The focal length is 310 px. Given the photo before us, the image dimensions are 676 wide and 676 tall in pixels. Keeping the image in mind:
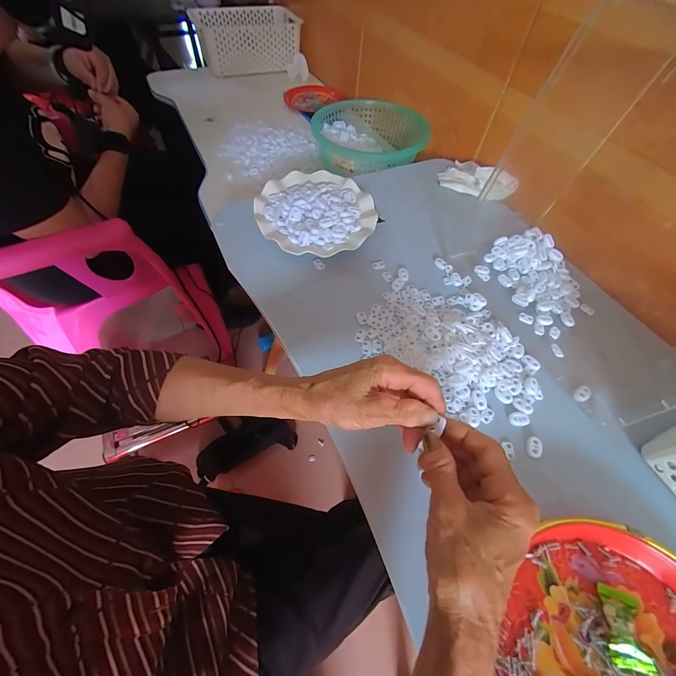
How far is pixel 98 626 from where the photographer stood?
244 millimetres

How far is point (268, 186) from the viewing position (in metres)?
0.504

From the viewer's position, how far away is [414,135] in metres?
0.705

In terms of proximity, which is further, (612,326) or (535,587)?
(612,326)

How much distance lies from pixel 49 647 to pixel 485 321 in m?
0.498

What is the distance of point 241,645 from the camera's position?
331mm

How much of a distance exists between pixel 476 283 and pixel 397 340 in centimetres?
16.1

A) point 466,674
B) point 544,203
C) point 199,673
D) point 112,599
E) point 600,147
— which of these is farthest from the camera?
point 544,203

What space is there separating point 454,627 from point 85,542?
0.972ft

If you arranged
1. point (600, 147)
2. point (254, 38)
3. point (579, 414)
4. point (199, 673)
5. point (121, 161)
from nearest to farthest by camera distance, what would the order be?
point (199, 673)
point (579, 414)
point (600, 147)
point (121, 161)
point (254, 38)

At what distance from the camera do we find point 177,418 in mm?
306

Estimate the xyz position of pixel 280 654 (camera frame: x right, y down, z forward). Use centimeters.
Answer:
(-6.2, 34.1, 33.7)

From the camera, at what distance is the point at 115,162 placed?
0.688 meters

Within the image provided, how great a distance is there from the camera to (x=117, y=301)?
0.795m

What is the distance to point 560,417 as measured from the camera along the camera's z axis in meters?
0.355

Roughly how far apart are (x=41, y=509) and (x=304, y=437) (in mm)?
820

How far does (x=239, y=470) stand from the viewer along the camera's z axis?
973mm

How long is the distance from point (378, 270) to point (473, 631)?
0.389 metres

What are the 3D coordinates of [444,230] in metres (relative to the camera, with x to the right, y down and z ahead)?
(0.173, -0.175, 0.508)

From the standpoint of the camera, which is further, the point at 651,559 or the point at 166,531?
the point at 166,531

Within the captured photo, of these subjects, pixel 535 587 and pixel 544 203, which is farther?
pixel 544 203

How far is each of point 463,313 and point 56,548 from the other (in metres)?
0.472

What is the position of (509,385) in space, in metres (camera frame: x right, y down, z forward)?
(0.202, 0.056, 0.368)
